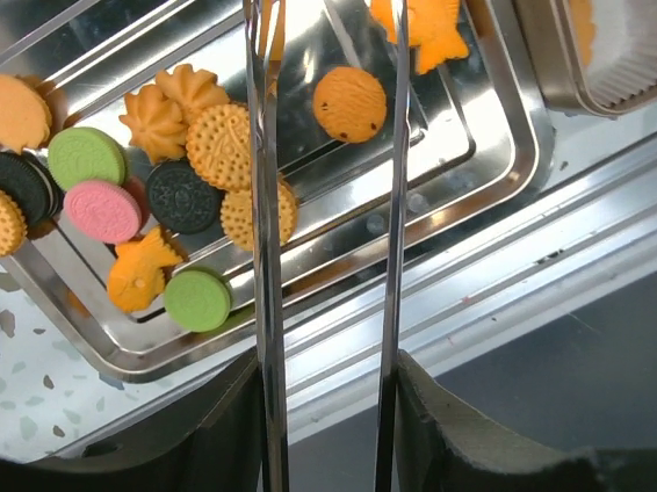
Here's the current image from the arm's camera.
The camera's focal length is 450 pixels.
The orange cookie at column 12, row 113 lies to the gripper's left.
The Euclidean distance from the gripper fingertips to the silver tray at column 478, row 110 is 20 cm.
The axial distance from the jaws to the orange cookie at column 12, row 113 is 16 cm.
